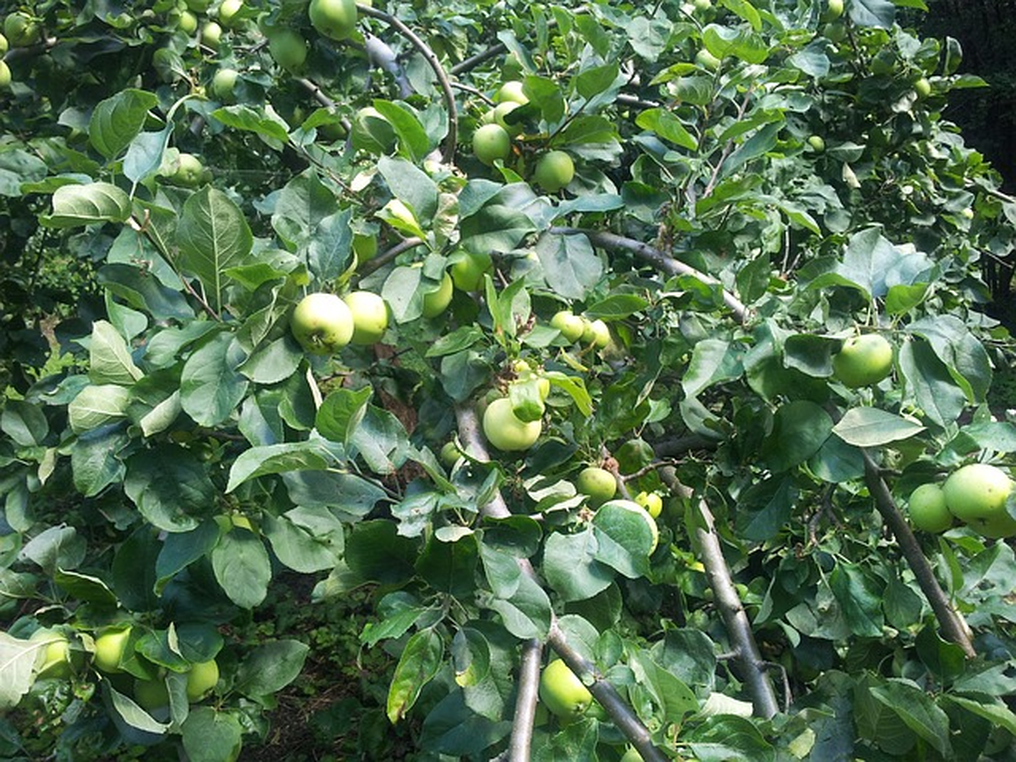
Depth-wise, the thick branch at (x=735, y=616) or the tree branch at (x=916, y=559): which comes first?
tree branch
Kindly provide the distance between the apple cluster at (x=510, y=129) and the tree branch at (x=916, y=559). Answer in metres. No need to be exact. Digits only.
0.7
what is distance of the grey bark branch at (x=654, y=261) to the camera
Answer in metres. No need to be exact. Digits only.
1.2
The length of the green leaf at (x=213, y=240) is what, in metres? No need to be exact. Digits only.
0.1
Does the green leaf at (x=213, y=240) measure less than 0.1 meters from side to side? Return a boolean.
true
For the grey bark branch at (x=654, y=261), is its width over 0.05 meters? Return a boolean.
false
